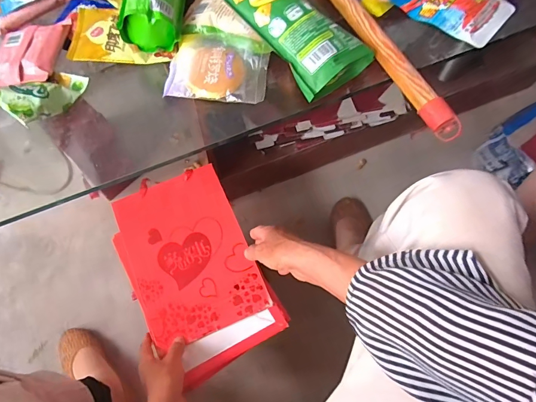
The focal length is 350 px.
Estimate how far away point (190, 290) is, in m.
0.551
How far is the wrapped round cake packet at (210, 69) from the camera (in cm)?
45.4
